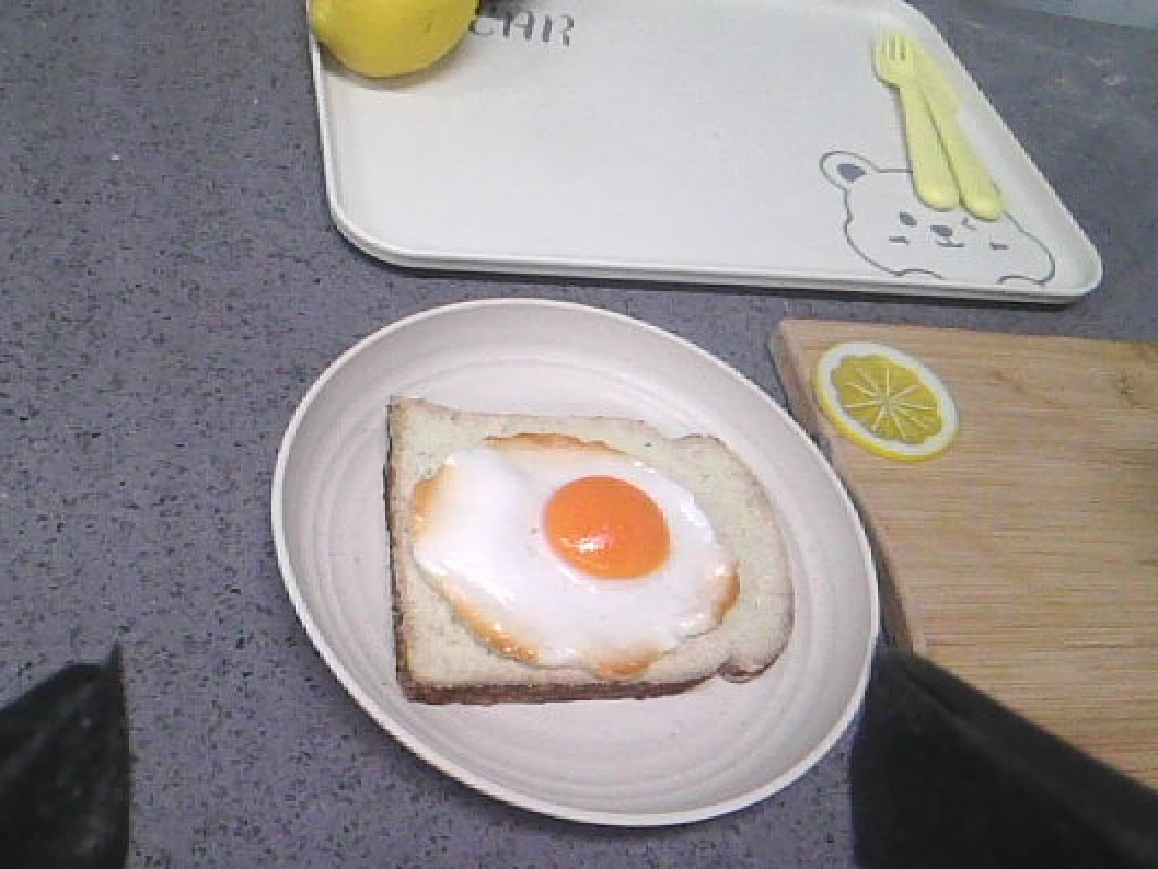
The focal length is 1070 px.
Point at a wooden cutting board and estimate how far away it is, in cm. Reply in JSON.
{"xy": [1034, 541], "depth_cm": 39.9}
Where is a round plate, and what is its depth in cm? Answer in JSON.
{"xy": [701, 754], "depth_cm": 32.6}
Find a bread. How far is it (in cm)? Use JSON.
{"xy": [445, 666], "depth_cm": 31.0}
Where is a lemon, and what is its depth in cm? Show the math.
Location: (381, 38)
Edge pixels: (318, 38), (460, 38)
Apparent size = 460 - 318 = 142 px
Actual size ≈ 6.6 cm
Depth = focal length · actual size / apparent size = 1070 · 6.6 / 142 = 49.7 cm
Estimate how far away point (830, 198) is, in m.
0.531
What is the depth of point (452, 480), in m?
0.341
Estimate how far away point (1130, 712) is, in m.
0.360
